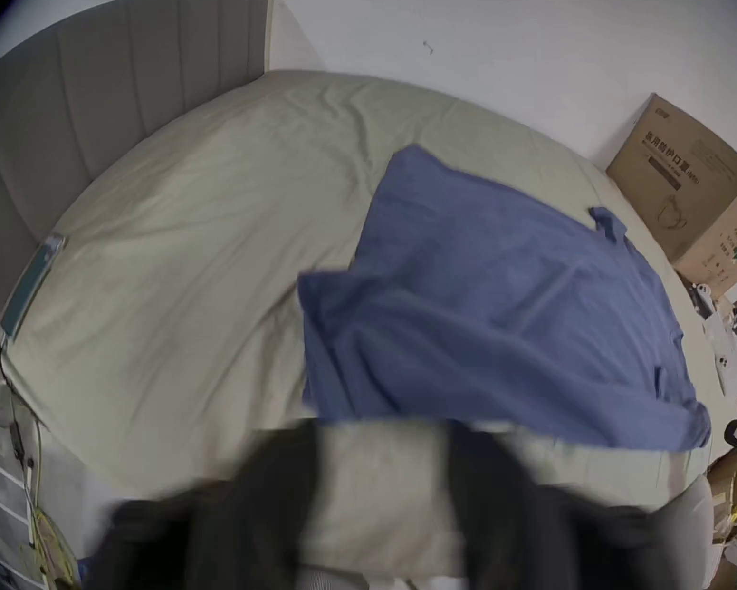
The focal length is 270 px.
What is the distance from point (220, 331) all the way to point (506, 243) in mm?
308

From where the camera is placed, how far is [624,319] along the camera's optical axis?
26.4 cm

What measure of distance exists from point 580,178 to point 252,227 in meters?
0.854

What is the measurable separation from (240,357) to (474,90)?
109.7 cm

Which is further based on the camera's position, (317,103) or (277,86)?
(277,86)

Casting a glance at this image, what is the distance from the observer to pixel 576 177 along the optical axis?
0.569m

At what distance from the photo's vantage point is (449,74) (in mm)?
734

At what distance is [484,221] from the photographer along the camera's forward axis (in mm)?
306

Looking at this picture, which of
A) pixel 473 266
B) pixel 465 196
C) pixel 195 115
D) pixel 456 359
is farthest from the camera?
pixel 195 115

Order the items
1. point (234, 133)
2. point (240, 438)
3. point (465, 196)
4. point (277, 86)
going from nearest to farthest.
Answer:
point (240, 438), point (465, 196), point (234, 133), point (277, 86)

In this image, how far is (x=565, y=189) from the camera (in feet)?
1.573

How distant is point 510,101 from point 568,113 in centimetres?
25.4

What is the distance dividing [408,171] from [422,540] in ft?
1.271

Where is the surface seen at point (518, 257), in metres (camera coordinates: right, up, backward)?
(0.171, 0.045, -0.278)

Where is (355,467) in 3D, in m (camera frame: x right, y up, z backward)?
(-0.010, -0.110, -0.150)

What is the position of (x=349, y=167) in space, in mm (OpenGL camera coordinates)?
(-28, 174, -344)

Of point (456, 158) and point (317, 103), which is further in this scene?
point (317, 103)

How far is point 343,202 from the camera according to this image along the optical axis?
11.69 inches

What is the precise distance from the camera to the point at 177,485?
0.389 ft

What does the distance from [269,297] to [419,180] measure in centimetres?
23.9

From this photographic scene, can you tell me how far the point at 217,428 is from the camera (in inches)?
5.79

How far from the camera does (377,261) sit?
9.61 inches

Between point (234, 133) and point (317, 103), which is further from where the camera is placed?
point (317, 103)
